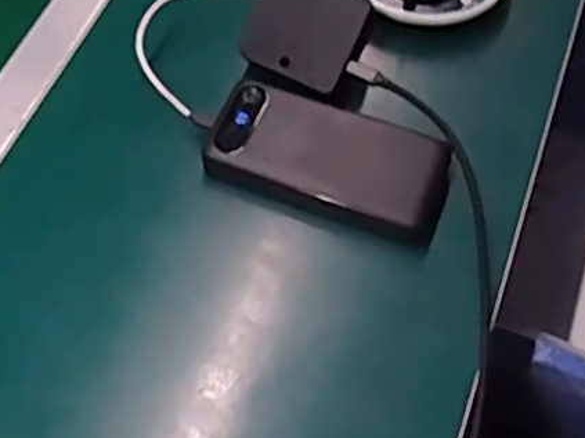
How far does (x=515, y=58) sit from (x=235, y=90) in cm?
21.4

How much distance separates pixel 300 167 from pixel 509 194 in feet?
0.45

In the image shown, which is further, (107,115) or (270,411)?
(107,115)

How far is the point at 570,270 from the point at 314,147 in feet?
2.22

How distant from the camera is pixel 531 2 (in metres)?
0.62

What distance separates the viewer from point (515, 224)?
522 mm

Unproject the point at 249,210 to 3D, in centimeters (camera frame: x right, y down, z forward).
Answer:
(-2.9, -0.6, 53.8)

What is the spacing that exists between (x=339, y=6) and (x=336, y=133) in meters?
0.09

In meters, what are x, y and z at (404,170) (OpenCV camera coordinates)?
(0.073, -0.032, 0.524)

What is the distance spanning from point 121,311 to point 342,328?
143 mm

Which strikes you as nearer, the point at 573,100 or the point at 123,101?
the point at 123,101

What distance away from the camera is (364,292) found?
1.658 feet

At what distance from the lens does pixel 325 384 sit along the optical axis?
1.591 ft

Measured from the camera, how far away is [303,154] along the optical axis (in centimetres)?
52.7

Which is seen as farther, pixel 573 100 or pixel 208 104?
pixel 573 100

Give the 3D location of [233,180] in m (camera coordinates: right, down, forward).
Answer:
(-0.040, -0.026, 0.539)

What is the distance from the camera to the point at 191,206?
21.72 inches

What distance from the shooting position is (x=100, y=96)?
1.842 feet

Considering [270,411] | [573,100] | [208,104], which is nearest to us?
[270,411]

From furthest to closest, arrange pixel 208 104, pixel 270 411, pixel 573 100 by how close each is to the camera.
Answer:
pixel 573 100, pixel 208 104, pixel 270 411

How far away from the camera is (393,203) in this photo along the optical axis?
1.685 feet

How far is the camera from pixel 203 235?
0.54m

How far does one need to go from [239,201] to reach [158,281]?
7.6 cm
